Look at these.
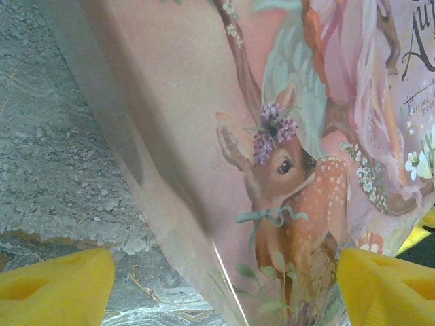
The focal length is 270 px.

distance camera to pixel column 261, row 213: 7.6 centimetres.
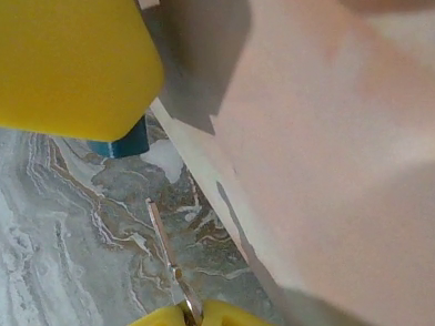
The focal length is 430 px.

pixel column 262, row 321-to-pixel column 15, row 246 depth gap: 9.5 centimetres.
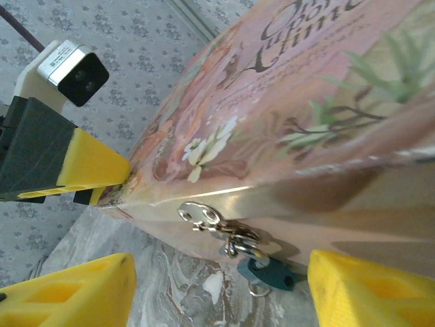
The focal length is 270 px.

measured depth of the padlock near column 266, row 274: 12.7 centimetres.
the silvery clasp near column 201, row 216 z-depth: 10.0 centimetres.
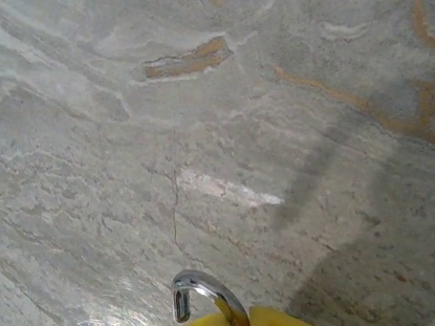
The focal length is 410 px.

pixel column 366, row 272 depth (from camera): 8.8 centimetres.
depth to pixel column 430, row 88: 7.2 centimetres.
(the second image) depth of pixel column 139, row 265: 16.2 centimetres.
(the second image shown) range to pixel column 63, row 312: 16.0 centimetres.
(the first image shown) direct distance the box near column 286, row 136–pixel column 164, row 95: 3.5 centimetres.
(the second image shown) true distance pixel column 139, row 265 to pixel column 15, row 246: 5.8 centimetres.
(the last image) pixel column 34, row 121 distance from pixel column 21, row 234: 4.7 centimetres.
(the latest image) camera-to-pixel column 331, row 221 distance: 8.9 centimetres.
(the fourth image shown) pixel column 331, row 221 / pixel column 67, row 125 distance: 8.0 centimetres.
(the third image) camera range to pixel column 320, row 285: 8.4 centimetres.
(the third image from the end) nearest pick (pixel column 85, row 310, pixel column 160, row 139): Pixel column 85, row 310.
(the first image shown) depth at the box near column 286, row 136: 7.5 centimetres.
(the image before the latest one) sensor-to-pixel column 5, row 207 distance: 60.4 centimetres.
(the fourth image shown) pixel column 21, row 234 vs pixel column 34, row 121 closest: Pixel column 34, row 121.
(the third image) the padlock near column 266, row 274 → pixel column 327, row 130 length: 8.9 centimetres.
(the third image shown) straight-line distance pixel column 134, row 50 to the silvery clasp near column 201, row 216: 68.7 centimetres.
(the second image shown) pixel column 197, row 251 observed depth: 16.0 centimetres.
